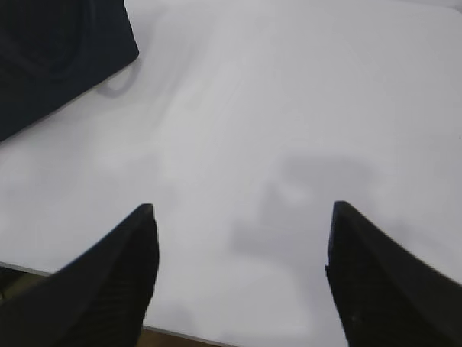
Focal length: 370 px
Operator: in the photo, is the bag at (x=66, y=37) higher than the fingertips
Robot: Yes.
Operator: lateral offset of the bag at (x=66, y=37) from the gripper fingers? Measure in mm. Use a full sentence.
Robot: Seen from the wrist camera, the bag at (x=66, y=37) is offset from the fingertips by 188 mm to the left.
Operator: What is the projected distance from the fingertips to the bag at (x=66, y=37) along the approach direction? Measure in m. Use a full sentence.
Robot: The forward offset of the bag at (x=66, y=37) from the gripper's fingertips along the tool axis is 0.337 m.
